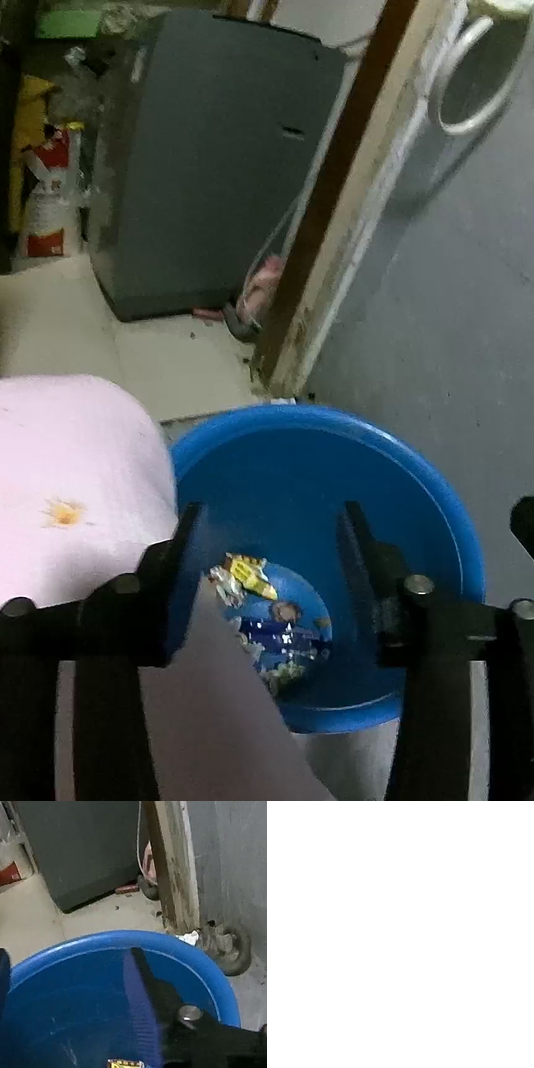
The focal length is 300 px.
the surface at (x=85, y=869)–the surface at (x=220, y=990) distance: 35.8 inches.
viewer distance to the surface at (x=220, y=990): 9.7 inches.
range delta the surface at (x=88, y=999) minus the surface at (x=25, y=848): -42.4 inches.
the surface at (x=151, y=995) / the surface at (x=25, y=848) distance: 61.3 inches.
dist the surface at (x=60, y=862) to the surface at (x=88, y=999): 29.4 inches.
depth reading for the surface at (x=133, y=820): 40.7 inches.
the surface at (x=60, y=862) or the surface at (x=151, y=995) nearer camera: The surface at (x=151, y=995).
